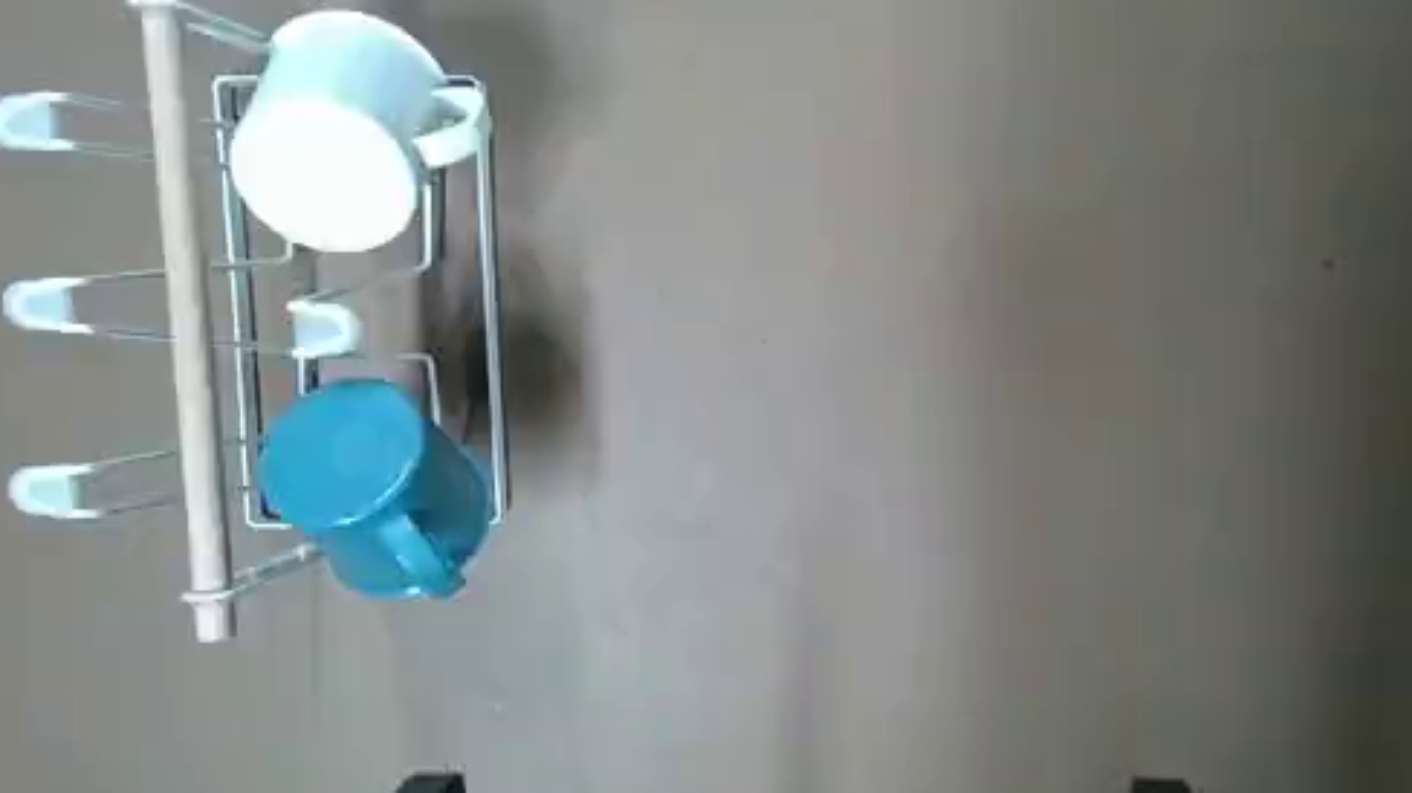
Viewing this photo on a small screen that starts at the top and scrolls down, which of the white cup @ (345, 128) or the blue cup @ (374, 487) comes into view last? the blue cup
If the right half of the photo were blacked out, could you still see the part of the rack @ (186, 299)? yes
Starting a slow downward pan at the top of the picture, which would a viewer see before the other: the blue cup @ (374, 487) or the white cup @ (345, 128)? the white cup
